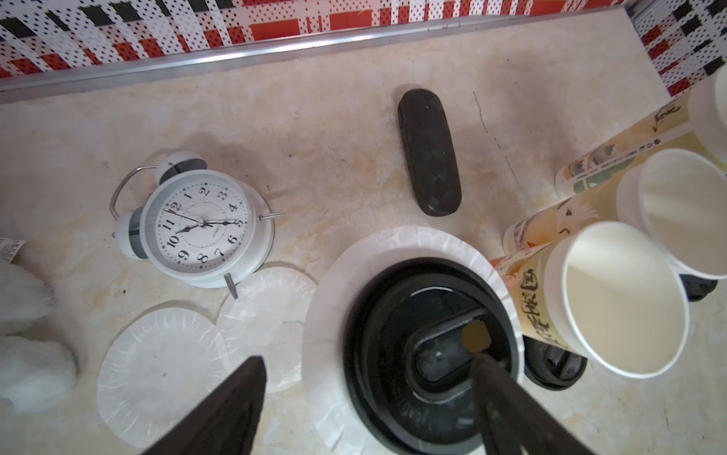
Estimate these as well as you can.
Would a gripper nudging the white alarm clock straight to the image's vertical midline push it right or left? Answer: Right
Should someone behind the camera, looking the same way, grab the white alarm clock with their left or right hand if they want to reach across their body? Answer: Right
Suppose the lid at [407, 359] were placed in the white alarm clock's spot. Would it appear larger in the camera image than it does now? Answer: No
